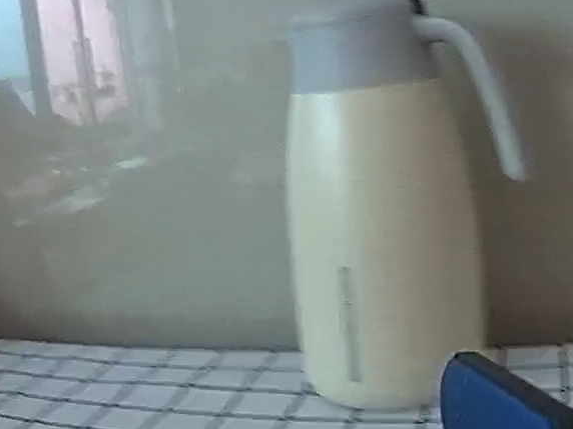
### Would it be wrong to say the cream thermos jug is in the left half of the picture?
Yes

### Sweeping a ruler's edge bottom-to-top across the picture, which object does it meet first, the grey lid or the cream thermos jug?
The cream thermos jug

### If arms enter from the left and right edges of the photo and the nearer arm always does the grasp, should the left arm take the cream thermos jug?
No

